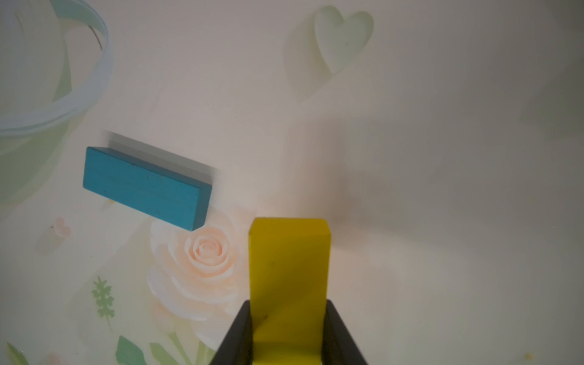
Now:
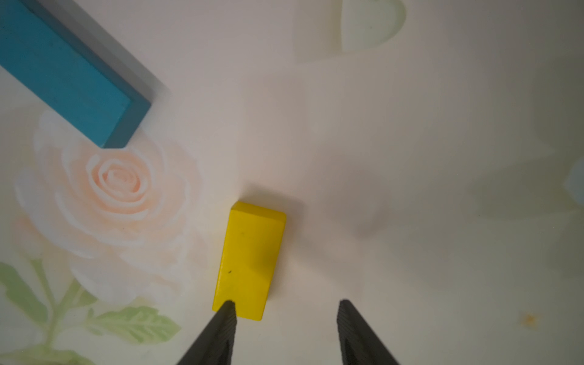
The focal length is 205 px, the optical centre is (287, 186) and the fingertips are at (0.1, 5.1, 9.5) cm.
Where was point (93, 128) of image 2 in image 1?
[183, 219]
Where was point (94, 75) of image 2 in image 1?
[175, 183]
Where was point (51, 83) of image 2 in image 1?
[153, 201]
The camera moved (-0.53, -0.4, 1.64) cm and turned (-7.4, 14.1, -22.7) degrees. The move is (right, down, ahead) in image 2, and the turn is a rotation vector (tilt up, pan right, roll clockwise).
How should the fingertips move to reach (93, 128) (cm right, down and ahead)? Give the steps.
In image 1: (183, 219)
Lens distortion: small
With the camera's turn undone = (183, 219) rotated by (7.4, -14.1, 22.7) degrees = (110, 135)
Parallax in x = 110 − 93 = 17 px
Pixels from centre = 110 − 287 = -177 px
Depth = (focal length × move right − pixels from centre × move ahead) / parallax = (205 × (-0.53) − (-177) × 1.64) / 17 = (-108.65 − (-290.28)) / 17 = 181.63 / 17 = 10.7 cm
Right of the camera ≈ -10.2 cm
Down from the camera ≈ -2.8 cm
Offset = (right, down, depth) − fingertips = (-10.2, -2.8, 10.7) − (0.1, 5.1, 9.5) = (-10.3, -7.9, 1.2) cm
Between the fingers? no
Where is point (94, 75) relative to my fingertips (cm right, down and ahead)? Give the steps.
In image 1: (175, 183)
Lens distortion: small, but non-square pixels can throw off triangulation
Depth ≈ 9.7 cm
Right of the camera ≈ -9.2 cm
Down from the camera ≈ -4.9 cm
Offset = (right, down, depth) − fingertips = (-9.2, -4.9, 9.7) − (0.1, 5.1, 9.5) = (-9.3, -10.0, 0.2) cm
Between the fingers? no
